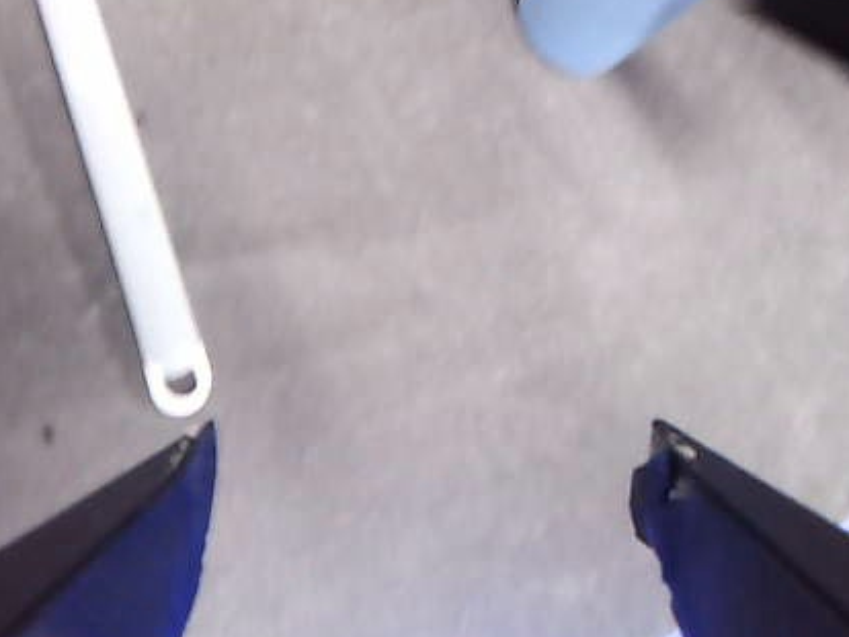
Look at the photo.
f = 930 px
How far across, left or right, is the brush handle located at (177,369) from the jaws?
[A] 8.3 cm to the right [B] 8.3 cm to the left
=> [B] 8.3 cm to the left
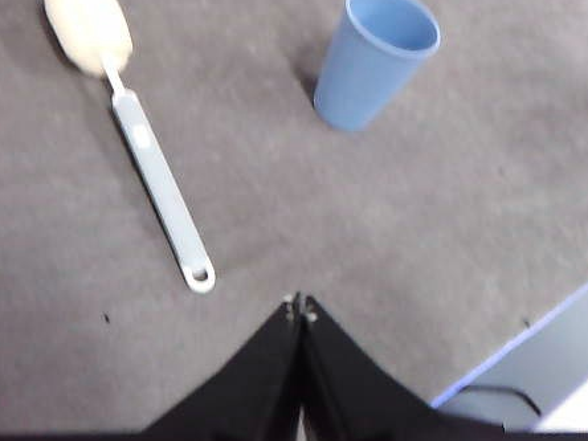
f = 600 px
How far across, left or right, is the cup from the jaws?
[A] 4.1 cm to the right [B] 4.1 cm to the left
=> [A] 4.1 cm to the right
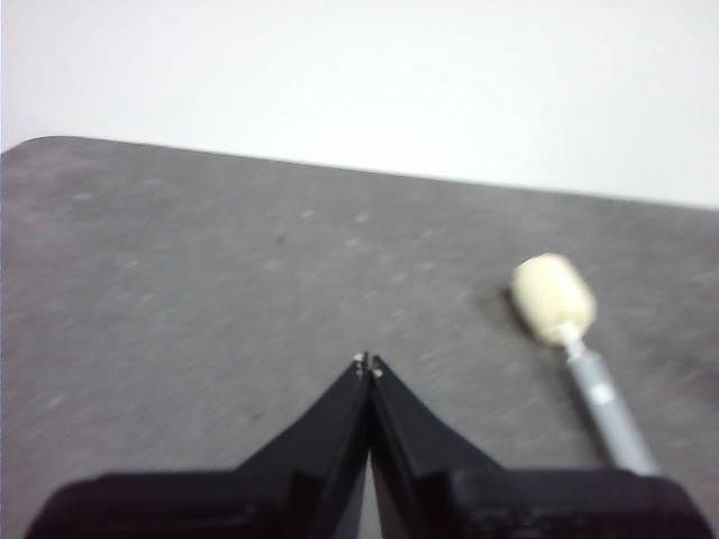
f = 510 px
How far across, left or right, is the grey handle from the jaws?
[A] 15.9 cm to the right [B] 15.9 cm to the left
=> [A] 15.9 cm to the right
